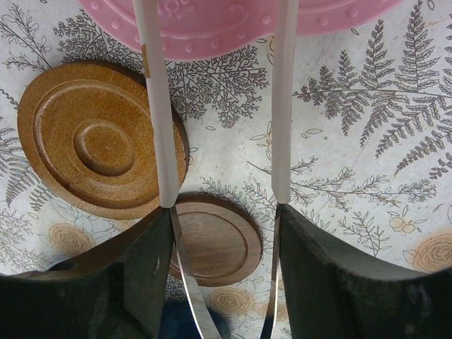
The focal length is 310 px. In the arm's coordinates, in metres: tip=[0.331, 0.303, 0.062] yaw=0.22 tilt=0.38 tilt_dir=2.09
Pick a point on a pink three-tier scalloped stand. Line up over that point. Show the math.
Pink three-tier scalloped stand: pixel (210, 25)
Where the gripper would land: (236, 157)
Error right in the image ≈ -0.011 m
Error up in the image ≈ 0.078 m
Image right, in the arm's axes = (cos(yaw), sin(yaw)) = (cos(0.22), sin(0.22)) = (0.976, 0.218)
Image up, in the arm's axes = (-sin(yaw), cos(yaw)) = (-0.218, 0.976)
Move = error right × image right + error up × image up = -0.011 × (0.976, 0.218) + 0.078 × (-0.218, 0.976) = (-0.028, 0.074) m
Goal = tip + move = (0.331, 0.303) + (-0.028, 0.074) = (0.303, 0.377) m
Distance to move = √((-0.028)² + 0.074²) = 0.079 m
Already lined up (within 0.02 m)? 0.079 ≥ 0.02, so no
